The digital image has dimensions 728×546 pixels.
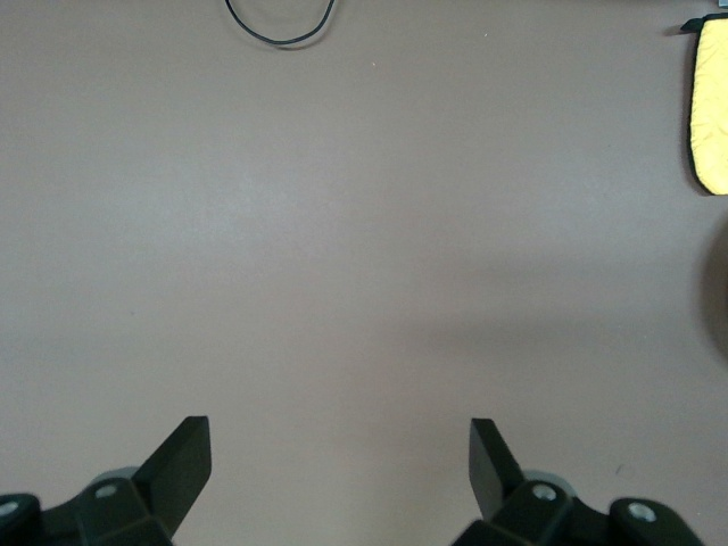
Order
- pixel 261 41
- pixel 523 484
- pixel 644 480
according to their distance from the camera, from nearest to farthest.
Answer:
pixel 523 484
pixel 261 41
pixel 644 480

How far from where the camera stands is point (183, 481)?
5.15 inches

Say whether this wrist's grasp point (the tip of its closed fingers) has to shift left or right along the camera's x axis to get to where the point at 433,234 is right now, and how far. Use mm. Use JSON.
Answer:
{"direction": "right", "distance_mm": 103}

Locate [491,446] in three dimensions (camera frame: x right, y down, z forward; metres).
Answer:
(0.036, 0.049, 0.128)

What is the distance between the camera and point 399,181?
60.8 cm

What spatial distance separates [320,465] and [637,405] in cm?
47.4

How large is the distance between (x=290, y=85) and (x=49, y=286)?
0.447 meters

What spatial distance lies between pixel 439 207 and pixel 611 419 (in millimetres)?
399

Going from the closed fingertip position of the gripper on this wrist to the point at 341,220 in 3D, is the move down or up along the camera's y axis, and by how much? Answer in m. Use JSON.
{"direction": "up", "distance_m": 0.143}

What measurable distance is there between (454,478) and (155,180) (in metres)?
0.609

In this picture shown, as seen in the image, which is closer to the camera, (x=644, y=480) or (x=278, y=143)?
(x=278, y=143)

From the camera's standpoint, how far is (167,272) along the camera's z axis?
2.049 feet

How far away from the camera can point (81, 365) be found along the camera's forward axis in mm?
640

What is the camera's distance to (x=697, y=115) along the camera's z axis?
0.585m

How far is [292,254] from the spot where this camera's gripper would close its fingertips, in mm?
475

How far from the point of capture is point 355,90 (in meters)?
0.597

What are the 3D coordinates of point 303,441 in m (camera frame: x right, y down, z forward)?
(-0.095, 0.242, 0.648)

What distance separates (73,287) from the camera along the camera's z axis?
62.8 centimetres

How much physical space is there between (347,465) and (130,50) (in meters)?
0.659

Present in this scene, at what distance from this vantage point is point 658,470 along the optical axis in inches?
25.49

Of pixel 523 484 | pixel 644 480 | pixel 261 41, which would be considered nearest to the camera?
pixel 523 484

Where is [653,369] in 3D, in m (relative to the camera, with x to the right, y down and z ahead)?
(0.414, 0.132, 0.632)

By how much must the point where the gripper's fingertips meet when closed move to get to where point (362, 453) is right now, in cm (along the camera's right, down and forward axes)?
(0.2, 19.6, 48.4)

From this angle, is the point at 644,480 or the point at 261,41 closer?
the point at 261,41

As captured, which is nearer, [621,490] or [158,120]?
[158,120]

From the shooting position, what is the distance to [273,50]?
23.33 inches

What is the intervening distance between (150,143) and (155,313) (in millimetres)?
238
